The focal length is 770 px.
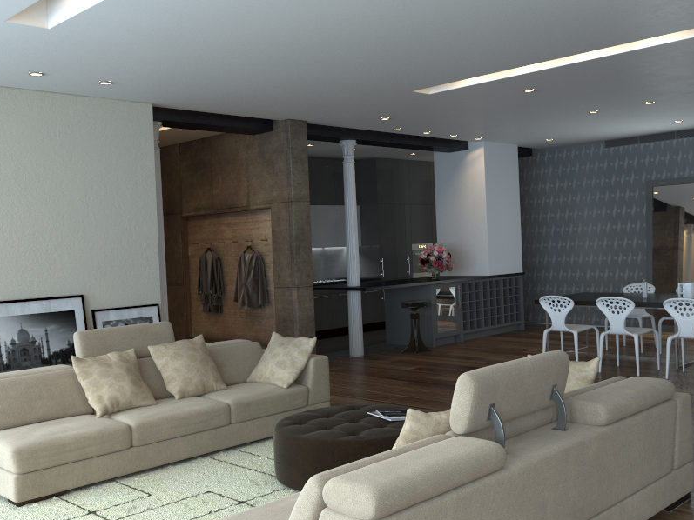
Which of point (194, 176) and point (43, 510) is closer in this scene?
point (43, 510)

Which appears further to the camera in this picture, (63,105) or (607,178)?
(607,178)

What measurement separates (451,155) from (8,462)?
883cm

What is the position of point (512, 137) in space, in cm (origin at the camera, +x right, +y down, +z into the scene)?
(247, -183, 1148)

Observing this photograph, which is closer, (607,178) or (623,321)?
(623,321)

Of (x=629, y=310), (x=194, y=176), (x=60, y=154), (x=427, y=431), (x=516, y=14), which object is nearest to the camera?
(x=427, y=431)

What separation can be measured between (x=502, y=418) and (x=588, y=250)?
9778 mm

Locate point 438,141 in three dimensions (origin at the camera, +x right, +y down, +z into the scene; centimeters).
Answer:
(136, -176, 1139)

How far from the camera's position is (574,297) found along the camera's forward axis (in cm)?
941

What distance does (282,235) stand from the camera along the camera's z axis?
9.17 meters

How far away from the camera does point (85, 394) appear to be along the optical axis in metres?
5.38

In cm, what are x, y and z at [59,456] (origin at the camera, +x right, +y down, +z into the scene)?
(-176, 120, 478)

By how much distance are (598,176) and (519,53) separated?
6654 millimetres

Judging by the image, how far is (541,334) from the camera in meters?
11.8

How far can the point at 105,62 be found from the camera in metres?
6.03

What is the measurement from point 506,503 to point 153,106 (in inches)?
248

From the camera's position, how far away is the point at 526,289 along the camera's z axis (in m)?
13.4

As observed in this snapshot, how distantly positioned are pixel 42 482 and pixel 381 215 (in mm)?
9272

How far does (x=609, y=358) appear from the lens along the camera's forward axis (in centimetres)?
920

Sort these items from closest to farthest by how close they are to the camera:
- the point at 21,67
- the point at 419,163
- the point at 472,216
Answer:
the point at 21,67, the point at 472,216, the point at 419,163

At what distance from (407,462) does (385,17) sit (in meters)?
3.31

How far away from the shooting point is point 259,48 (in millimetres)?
5781

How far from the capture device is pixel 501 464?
2984mm
